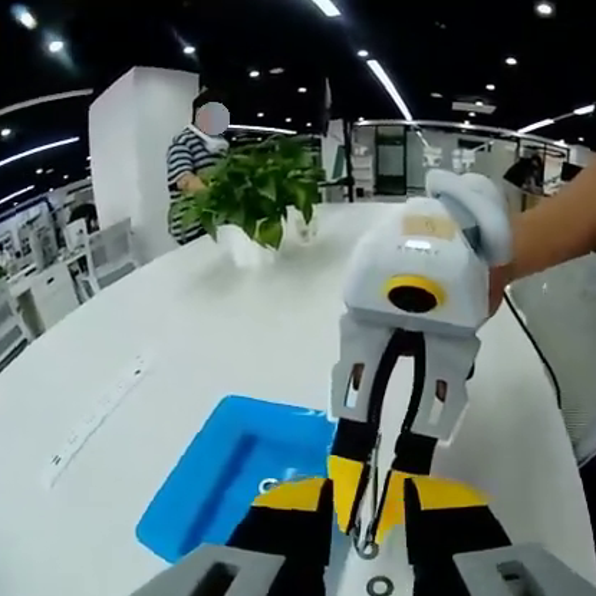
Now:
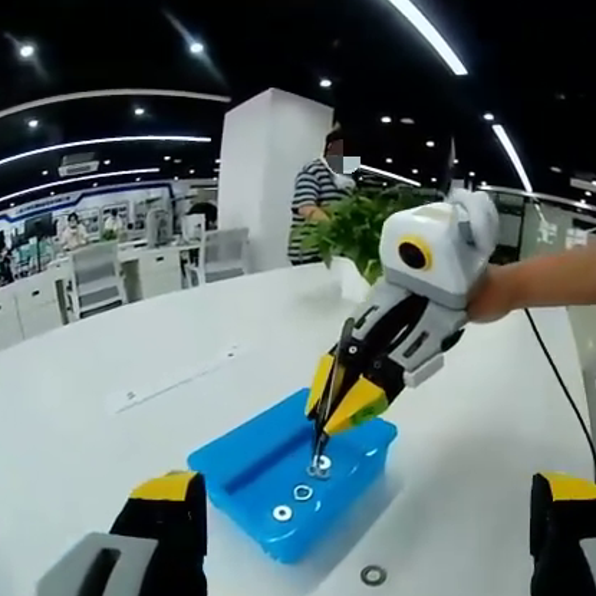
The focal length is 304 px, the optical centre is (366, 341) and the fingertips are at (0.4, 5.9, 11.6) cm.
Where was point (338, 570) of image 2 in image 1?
[341, 593]
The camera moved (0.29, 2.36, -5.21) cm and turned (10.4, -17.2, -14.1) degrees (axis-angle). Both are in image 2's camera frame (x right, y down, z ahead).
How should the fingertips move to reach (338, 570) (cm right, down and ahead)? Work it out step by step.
Same point in image 1: (341, 593)
Lens distortion: too large to triangulate
Depth by eye: about 18.7 cm
Right of the camera: about -2.2 cm
Down from the camera: about 17.9 cm
From the fingertips = (right, down, depth) - fingertips = (-2.2, 17.9, 18.7) - (0.4, 5.9, 11.6) = (-2.6, 12.0, 7.1) cm
Would closing now pinch that exact spot? no
